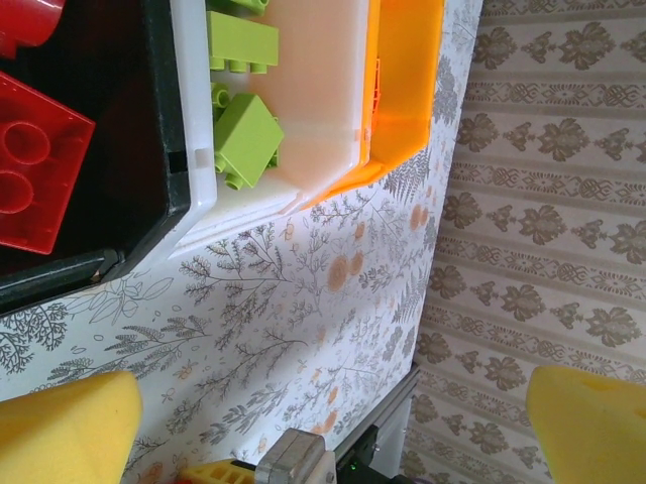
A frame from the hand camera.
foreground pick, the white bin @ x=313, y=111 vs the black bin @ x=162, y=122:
The black bin
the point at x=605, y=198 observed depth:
61.0 cm
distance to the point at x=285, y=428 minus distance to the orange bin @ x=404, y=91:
7.8 cm
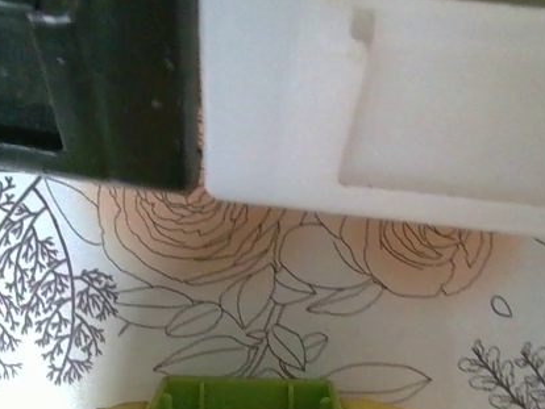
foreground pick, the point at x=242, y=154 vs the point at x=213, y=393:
The point at x=242, y=154
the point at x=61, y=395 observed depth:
9.3 cm
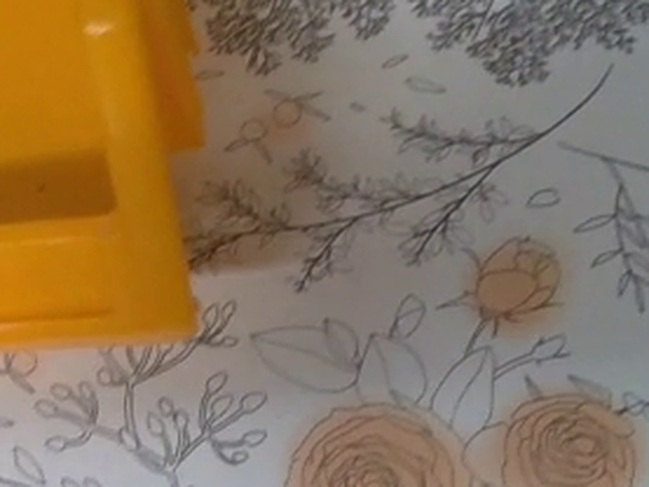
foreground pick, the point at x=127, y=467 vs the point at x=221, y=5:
The point at x=127, y=467
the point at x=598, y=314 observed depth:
21.2 cm
